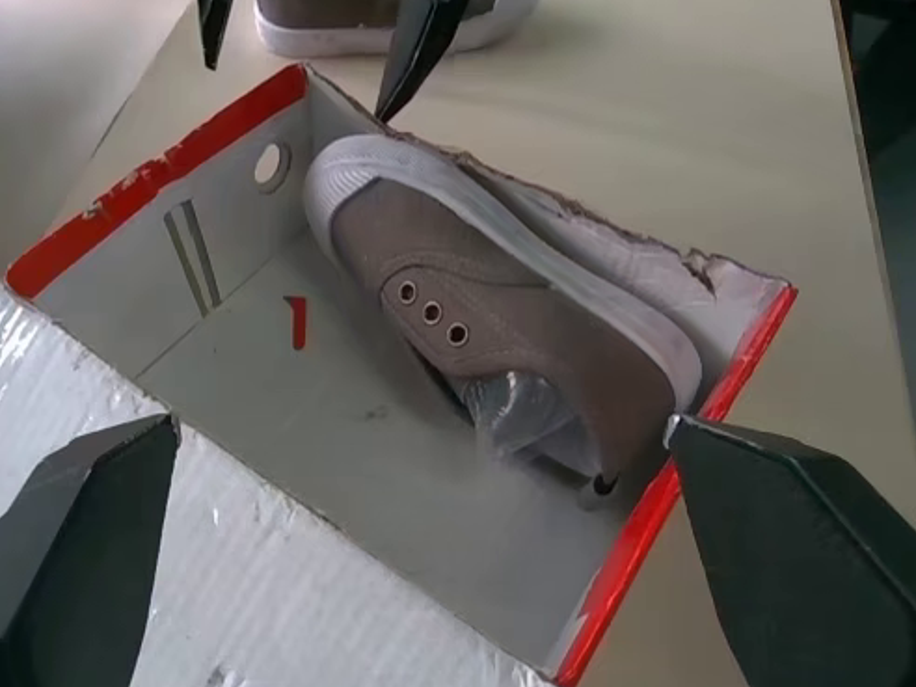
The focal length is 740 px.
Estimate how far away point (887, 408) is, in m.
0.280
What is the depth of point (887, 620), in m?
0.063
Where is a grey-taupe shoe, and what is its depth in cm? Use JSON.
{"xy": [570, 365], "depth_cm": 22.7}
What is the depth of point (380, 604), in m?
0.161
